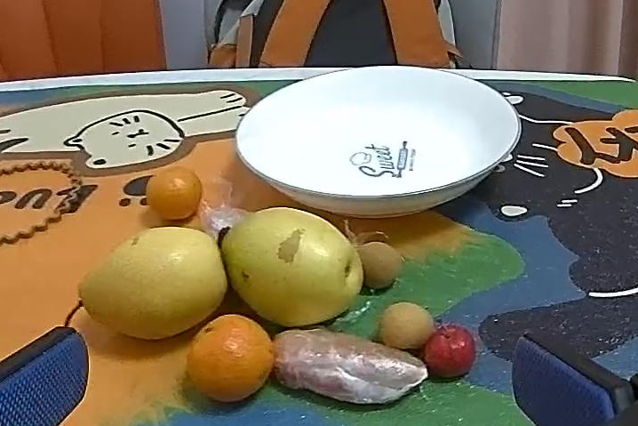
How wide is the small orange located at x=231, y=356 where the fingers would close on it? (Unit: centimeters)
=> 4.1cm
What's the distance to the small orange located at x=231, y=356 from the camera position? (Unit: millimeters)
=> 310mm
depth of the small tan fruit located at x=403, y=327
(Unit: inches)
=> 13.0in
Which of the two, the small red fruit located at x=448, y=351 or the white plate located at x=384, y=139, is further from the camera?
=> the white plate
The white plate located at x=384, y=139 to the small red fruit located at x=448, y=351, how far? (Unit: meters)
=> 0.247m
